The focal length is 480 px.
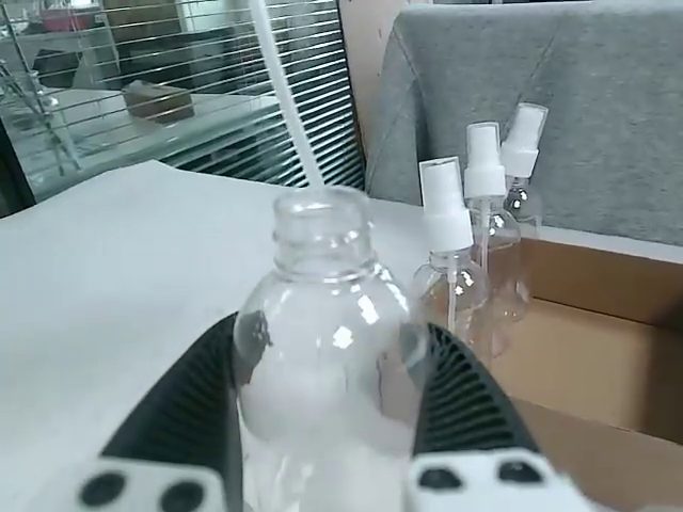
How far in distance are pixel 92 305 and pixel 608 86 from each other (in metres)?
0.454

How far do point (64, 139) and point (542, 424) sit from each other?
745 mm

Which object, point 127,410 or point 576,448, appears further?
point 127,410

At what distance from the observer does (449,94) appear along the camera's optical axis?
450mm

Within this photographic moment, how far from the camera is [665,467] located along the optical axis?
0.201 metres

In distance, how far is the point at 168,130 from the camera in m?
0.855

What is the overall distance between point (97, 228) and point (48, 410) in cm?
29.4

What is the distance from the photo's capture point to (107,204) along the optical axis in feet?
2.045

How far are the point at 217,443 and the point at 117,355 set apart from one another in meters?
0.307

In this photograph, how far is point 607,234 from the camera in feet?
1.416

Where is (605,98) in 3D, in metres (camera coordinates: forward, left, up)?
(0.373, -0.195, 0.122)

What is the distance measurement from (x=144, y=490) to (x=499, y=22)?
423mm

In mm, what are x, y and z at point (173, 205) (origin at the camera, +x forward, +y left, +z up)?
(602, 223, 64)

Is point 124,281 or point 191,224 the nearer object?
point 124,281

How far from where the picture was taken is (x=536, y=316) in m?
0.355

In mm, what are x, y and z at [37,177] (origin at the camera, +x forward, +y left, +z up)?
(673, 438, 110)

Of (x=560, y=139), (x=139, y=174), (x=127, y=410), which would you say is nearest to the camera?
(x=127, y=410)

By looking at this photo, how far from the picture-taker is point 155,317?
1.283ft

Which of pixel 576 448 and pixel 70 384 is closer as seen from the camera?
pixel 576 448

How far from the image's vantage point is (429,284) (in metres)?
0.239

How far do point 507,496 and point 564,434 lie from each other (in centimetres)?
17.4

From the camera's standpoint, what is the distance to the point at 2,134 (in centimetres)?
59.9

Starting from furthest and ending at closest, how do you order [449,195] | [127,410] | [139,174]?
[139,174] > [127,410] > [449,195]
